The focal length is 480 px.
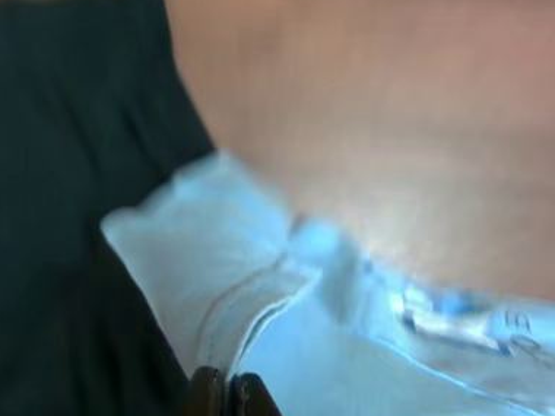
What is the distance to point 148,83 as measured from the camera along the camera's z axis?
367 mm

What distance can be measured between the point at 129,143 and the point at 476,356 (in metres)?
0.306

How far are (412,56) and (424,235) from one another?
0.486 feet

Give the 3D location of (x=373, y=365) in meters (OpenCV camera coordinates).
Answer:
(0.068, 0.114, 0.347)

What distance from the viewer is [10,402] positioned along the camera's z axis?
13.05 inches

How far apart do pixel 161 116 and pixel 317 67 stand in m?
0.135

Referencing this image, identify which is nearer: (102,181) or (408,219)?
(102,181)

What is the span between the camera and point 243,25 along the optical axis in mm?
402

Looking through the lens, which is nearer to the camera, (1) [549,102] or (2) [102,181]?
(2) [102,181]

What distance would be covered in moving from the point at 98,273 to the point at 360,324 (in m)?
0.197

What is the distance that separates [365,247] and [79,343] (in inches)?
9.08

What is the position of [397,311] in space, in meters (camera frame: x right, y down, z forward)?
(0.090, 0.079, 0.365)

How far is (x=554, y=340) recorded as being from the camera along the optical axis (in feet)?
1.204

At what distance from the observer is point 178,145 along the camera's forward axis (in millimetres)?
371

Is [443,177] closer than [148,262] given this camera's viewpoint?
No

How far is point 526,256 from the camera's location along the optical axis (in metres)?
0.390

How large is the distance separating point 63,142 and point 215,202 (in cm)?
13.0

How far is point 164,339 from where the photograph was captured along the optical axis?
337 mm

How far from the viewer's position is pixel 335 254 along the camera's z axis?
0.375 meters

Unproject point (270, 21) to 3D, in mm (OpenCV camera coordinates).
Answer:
(-7, -156, 403)

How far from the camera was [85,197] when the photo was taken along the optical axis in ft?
1.157
